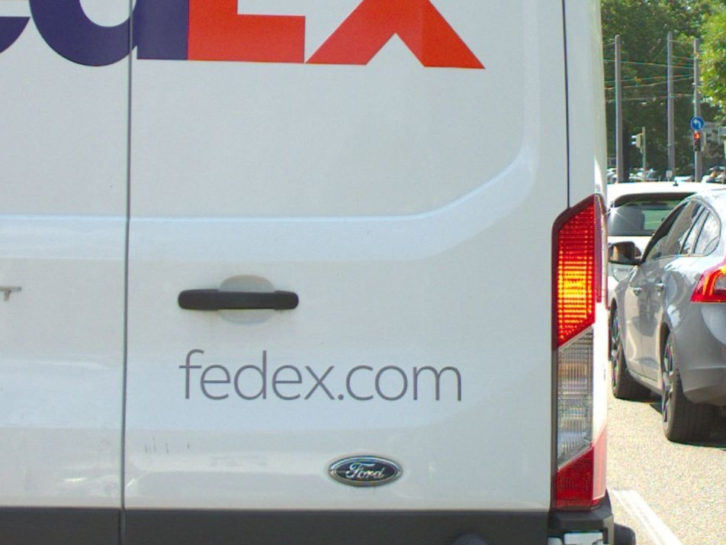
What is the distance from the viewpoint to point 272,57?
5173mm

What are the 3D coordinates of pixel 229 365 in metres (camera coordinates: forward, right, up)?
(5.15, -0.26, -0.18)

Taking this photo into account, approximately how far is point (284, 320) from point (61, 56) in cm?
69

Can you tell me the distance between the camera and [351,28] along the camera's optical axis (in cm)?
517

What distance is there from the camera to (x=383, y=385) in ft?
16.9

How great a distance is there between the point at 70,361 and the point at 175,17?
708 mm

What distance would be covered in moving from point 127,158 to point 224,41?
0.99 feet

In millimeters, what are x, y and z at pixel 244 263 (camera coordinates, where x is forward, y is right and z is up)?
(5203, -237, 17)

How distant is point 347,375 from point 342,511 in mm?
263

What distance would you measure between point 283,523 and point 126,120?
2.81 feet

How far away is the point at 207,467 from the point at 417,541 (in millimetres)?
439

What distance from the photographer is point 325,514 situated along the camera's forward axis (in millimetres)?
5153

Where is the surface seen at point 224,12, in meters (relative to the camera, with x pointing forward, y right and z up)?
(5.21, -0.28, 0.52)

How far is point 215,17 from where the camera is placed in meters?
5.18

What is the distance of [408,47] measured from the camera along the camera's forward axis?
204 inches

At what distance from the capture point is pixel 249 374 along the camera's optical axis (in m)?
5.14

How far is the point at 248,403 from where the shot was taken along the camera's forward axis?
5.14 metres

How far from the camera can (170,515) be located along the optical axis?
16.9 ft
